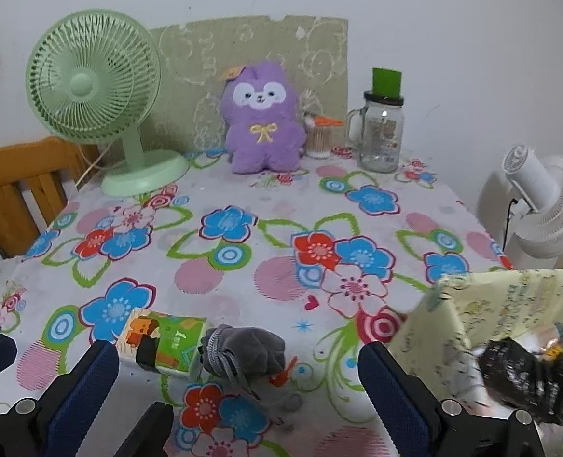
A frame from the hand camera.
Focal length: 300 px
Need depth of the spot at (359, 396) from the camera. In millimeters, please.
194 mm
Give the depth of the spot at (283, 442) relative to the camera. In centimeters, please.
16.5 cm
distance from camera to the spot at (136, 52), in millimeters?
311 mm
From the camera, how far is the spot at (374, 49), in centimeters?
51.0 cm
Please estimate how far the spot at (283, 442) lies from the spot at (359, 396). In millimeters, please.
67 mm
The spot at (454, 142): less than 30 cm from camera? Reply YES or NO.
NO
